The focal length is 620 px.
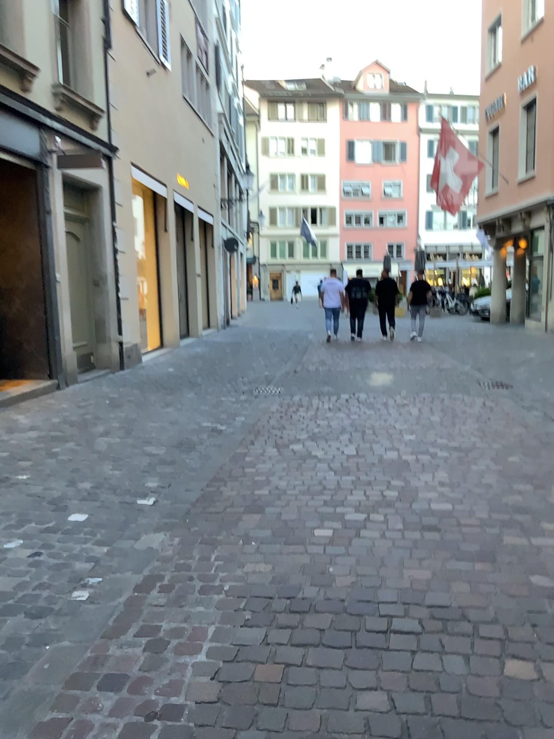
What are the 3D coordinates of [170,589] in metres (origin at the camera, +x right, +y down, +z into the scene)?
(-0.45, 0.97, 2.64)

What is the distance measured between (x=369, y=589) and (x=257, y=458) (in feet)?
7.15

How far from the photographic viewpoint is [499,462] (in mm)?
4340

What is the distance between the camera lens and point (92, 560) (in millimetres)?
2961

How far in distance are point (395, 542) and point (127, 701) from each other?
5.00 feet

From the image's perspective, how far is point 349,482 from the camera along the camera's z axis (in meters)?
4.01

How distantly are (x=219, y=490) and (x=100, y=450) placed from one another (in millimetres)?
1368

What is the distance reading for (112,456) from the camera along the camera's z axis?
4719 mm

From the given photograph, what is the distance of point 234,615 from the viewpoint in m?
2.39

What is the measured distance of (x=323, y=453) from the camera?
15.5 feet

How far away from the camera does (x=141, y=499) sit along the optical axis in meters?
3.81

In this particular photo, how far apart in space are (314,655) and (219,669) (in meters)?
0.32

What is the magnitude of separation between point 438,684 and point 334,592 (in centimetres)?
67

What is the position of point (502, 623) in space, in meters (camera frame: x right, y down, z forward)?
(0.83, 0.96, 2.26)

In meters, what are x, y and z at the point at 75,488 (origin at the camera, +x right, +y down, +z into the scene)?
(-1.30, 0.82, 4.00)

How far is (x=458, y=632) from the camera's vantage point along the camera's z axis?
2209 mm

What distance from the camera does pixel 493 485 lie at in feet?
12.6
